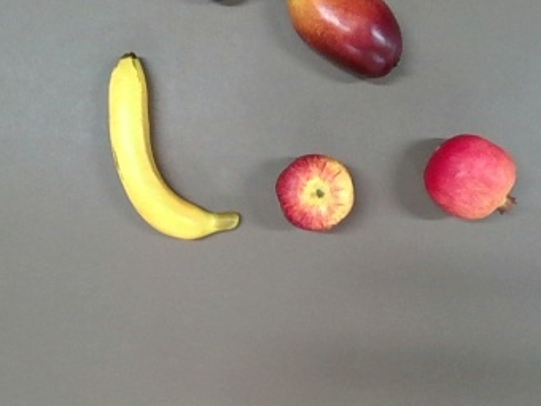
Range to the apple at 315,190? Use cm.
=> 55.6 centimeters.
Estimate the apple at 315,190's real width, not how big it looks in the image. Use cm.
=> 6.9 centimeters.
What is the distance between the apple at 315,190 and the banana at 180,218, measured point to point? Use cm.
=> 13.4 centimeters.
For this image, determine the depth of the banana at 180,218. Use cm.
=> 59.5 centimeters.
